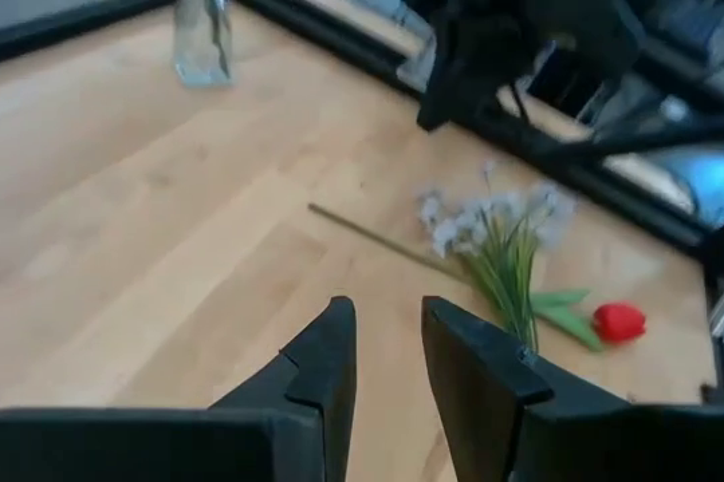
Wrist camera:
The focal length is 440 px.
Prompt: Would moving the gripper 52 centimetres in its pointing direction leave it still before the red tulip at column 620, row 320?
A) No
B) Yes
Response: A

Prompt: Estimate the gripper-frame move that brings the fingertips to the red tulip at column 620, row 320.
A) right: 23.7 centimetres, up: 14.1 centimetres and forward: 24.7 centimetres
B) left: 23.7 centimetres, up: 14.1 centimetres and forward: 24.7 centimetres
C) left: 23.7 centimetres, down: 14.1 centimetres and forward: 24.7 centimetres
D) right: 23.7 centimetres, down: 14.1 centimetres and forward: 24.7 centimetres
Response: D

